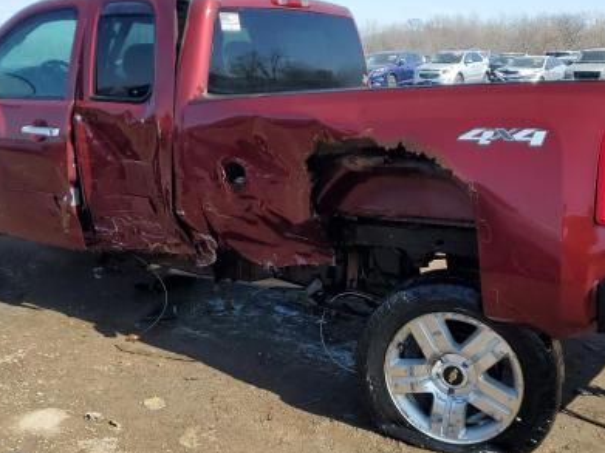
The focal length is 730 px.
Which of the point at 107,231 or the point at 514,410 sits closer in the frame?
the point at 514,410

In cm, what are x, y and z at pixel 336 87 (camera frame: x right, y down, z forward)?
(21, -88, 456)

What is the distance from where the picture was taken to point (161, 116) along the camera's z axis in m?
3.76

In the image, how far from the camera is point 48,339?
14.9 ft

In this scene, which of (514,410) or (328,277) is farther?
(328,277)

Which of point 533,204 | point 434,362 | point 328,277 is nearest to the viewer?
point 533,204

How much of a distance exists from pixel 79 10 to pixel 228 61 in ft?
3.42

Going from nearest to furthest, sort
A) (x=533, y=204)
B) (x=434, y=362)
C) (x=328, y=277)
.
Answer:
(x=533, y=204), (x=434, y=362), (x=328, y=277)

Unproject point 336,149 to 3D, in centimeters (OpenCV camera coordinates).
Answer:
(15, -34, 321)

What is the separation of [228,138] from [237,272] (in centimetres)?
93

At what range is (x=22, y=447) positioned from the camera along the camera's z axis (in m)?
3.30

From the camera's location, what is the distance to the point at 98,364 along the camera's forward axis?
165 inches

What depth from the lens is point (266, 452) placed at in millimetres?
3261

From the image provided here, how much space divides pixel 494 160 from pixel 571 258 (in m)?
0.46

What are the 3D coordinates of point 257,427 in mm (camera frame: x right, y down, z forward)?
(-210, 942, 3482)

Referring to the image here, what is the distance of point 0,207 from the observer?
4.71m

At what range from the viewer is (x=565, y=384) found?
3925mm

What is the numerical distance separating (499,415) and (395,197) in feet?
3.38

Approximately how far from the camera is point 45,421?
3.54m

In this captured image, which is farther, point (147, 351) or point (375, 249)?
point (147, 351)

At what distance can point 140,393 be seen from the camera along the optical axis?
3.83 m

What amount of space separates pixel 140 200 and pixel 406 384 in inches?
68.8

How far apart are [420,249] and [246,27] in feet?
5.27
